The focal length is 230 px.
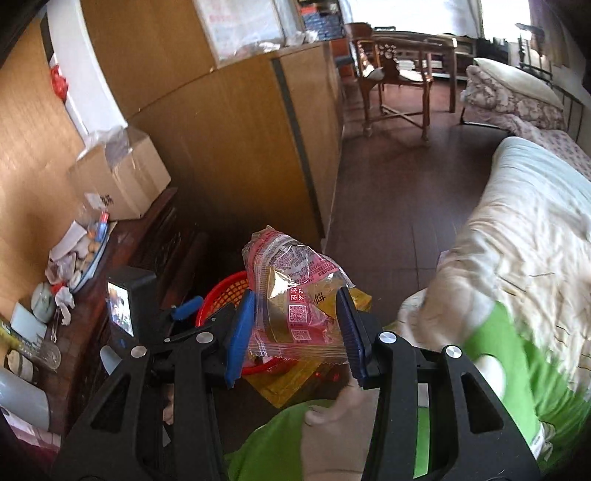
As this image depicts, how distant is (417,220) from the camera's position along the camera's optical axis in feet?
2.771

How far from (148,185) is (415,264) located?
90.7 cm

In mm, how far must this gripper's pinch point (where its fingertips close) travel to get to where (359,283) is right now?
652

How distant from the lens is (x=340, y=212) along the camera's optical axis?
0.979m

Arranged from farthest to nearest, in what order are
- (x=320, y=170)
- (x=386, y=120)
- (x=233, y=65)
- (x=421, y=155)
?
1. (x=386, y=120)
2. (x=421, y=155)
3. (x=320, y=170)
4. (x=233, y=65)

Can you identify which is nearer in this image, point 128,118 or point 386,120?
point 128,118

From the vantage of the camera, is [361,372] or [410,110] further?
[410,110]

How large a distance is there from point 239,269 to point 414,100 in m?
2.227

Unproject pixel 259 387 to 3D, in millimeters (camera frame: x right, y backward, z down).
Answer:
(-85, -436, 348)

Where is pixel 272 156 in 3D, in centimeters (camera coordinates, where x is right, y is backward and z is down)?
(-6.3, -55.7, -20.3)

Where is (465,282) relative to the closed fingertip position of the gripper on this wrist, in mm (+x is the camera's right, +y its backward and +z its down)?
(148, -28, 4)

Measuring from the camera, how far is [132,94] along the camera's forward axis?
43.5cm

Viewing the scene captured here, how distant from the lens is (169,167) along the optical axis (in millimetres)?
639

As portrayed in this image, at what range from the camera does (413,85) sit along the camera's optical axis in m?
0.954

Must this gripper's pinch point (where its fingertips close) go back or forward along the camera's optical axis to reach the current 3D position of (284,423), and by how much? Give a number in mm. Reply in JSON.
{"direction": "forward", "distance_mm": 33}

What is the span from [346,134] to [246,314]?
1.619 m

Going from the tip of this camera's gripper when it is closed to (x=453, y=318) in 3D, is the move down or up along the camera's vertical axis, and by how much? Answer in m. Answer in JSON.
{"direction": "down", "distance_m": 0.026}

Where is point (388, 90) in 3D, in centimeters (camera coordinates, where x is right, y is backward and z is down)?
(106.1, -210.0, -168.9)

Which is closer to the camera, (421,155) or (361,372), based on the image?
(361,372)

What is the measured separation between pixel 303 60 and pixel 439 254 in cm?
78.9

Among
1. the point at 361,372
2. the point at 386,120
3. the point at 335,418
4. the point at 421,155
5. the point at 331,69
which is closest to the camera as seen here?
the point at 361,372

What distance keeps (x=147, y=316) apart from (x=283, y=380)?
15.59 inches

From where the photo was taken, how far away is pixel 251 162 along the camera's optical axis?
1.908ft

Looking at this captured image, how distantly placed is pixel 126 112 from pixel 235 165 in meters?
0.423

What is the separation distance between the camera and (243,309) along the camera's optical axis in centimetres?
9.5

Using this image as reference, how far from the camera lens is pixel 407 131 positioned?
53.15 inches

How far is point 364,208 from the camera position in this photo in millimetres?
961
